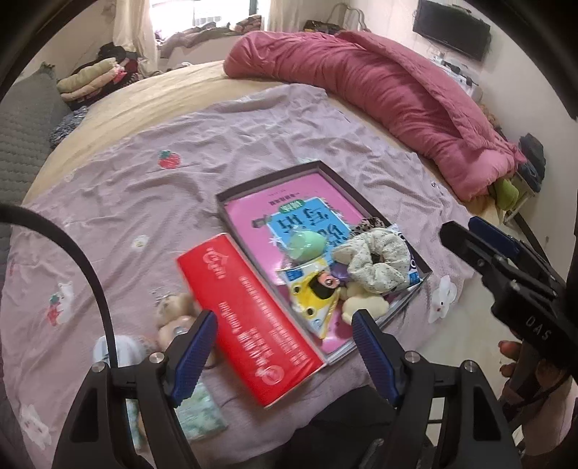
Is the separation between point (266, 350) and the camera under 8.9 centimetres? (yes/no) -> No
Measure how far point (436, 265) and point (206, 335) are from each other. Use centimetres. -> Roughly 39.8 centimetres
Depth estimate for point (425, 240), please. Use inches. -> Roughly 14.3 inches
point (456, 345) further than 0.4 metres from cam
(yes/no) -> Yes
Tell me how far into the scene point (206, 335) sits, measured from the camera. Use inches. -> Roughly 3.9 inches
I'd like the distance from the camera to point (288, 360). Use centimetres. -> Roughly 17.8 centimetres
